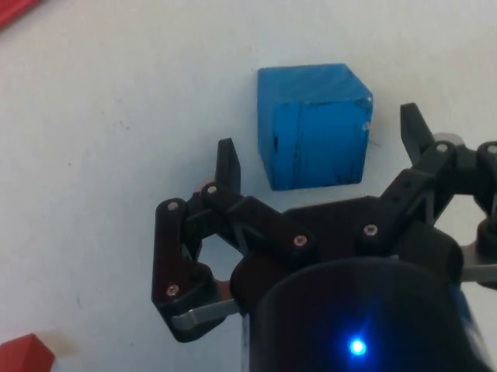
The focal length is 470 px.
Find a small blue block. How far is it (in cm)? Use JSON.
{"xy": [314, 108], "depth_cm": 21.7}
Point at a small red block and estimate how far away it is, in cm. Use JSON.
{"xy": [25, 354], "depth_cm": 33.4}
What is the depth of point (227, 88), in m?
0.259
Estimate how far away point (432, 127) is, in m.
0.290
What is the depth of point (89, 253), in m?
0.312
